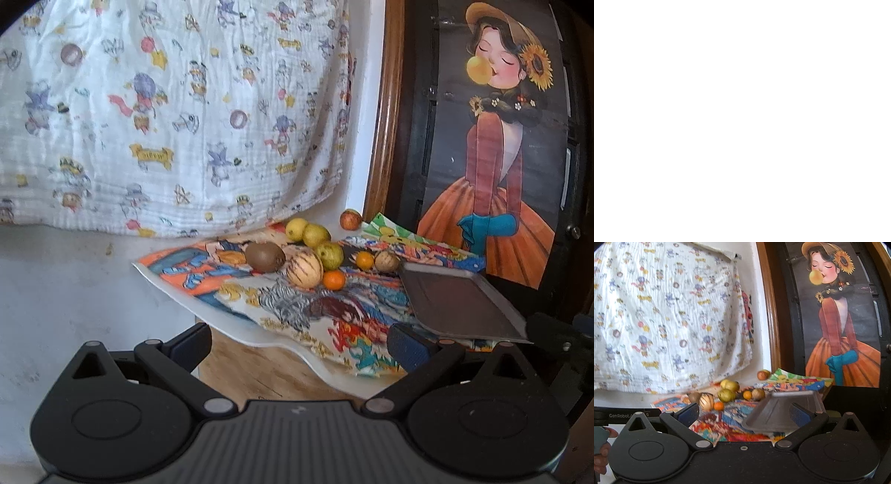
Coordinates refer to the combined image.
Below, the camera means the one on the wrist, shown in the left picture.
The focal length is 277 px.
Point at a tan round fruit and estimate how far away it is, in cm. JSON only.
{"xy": [387, 261], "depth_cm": 48.7}
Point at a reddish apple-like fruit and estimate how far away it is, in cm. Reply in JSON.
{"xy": [351, 219], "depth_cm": 82.4}
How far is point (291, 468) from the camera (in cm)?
4.0
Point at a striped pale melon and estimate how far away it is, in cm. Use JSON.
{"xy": [305, 269], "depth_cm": 37.5}
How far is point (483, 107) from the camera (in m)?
0.771
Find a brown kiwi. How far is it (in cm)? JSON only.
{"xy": [264, 257], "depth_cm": 40.5}
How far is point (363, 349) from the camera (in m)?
0.263
